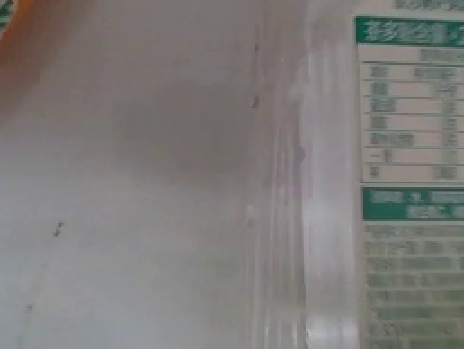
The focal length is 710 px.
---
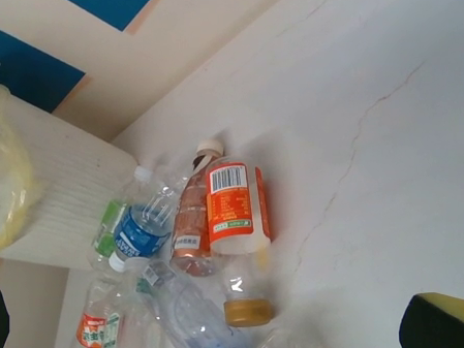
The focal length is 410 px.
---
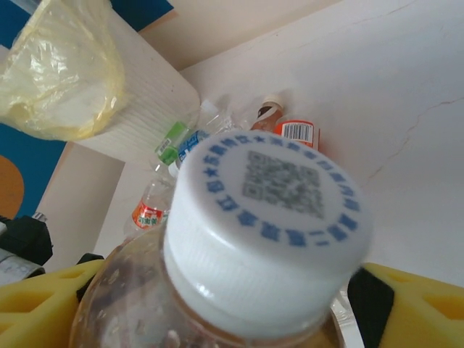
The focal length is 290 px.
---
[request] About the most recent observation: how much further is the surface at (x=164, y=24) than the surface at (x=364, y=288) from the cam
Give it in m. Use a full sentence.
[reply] The additional distance from the camera to the surface at (x=164, y=24), beyond the surface at (x=364, y=288), is 0.53 m.
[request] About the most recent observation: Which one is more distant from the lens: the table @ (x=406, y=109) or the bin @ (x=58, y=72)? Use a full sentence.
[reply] Of the table @ (x=406, y=109) and the bin @ (x=58, y=72), the one with the larger depth is the bin.
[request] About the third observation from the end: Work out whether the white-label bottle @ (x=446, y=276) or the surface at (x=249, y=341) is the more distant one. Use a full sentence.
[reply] Of the white-label bottle @ (x=446, y=276) and the surface at (x=249, y=341), the one sitting further away is the surface at (x=249, y=341).
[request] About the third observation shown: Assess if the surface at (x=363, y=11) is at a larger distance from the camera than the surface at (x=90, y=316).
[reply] Yes
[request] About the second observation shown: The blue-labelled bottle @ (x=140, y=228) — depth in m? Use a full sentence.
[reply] The distance from the camera to the blue-labelled bottle @ (x=140, y=228) is 0.50 m.
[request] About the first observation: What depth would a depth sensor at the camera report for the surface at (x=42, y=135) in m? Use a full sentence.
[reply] The surface at (x=42, y=135) lies at roughly 0.16 m from the camera.
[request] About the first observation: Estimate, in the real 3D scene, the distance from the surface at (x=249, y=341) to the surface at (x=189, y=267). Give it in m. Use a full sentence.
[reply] Between the surface at (x=249, y=341) and the surface at (x=189, y=267), the distance is 0.02 m.
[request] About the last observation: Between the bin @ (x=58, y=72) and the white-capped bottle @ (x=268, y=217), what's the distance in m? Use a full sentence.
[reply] The segment joining the bin @ (x=58, y=72) and the white-capped bottle @ (x=268, y=217) has a length of 0.43 m.
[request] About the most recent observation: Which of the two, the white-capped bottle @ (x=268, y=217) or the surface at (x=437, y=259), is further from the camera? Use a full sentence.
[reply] Between the surface at (x=437, y=259) and the white-capped bottle @ (x=268, y=217), the one that lies farther from the camera is the surface at (x=437, y=259).
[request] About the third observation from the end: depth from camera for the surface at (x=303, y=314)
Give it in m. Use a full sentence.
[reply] The surface at (x=303, y=314) lies at roughly 0.11 m from the camera.
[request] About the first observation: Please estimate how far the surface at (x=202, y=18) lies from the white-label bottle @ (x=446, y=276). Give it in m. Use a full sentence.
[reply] The distance of the surface at (x=202, y=18) from the white-label bottle @ (x=446, y=276) is about 0.08 m.
